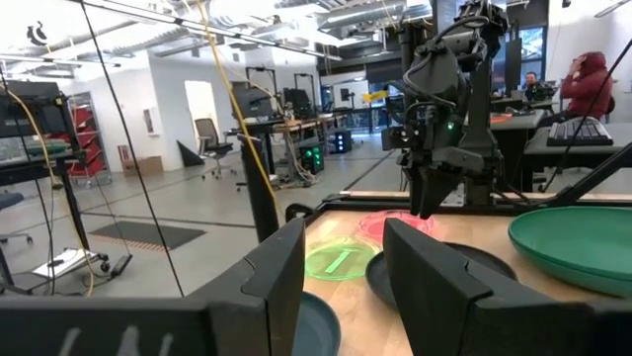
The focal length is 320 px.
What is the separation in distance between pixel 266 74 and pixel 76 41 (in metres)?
3.16

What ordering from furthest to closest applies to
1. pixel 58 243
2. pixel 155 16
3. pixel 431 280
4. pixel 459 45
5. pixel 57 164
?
pixel 155 16
pixel 58 243
pixel 57 164
pixel 459 45
pixel 431 280

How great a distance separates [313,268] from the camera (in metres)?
0.55

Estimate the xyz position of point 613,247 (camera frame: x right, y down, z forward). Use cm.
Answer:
(45.3, 10.2, 48.6)

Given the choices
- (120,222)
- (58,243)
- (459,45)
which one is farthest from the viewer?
(120,222)

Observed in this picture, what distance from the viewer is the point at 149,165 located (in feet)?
20.71

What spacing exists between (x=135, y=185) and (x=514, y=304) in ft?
20.87

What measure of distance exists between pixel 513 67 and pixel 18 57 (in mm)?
7270

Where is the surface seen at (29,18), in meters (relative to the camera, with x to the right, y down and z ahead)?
(-4.219, -2.373, 4.632)

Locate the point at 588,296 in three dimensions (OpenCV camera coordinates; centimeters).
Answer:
(33.5, 14.3, 39.3)

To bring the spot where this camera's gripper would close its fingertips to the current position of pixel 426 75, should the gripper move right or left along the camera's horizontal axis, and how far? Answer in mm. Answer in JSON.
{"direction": "right", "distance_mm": 126}

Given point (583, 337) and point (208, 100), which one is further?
point (208, 100)

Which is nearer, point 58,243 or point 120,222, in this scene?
point 58,243

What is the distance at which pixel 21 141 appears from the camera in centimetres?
213.0

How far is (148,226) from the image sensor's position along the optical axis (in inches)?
144.81

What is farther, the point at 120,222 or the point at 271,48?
the point at 271,48

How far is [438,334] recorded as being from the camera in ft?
0.24

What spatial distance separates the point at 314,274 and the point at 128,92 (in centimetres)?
689.3

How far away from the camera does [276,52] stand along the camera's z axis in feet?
20.15

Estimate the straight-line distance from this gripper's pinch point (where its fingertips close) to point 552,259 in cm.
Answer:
43.4

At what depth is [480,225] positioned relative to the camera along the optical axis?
637mm

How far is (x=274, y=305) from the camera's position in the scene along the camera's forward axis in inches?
2.43

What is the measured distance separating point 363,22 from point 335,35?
64.8 centimetres

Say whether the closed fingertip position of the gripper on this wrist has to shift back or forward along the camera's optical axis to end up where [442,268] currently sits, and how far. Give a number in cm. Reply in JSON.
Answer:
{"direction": "back", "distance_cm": 3.9}

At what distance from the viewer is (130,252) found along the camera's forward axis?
3002 mm

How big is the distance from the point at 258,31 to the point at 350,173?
306.6cm

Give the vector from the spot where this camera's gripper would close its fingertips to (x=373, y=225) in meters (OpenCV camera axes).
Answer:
(0.110, 0.078, 0.588)
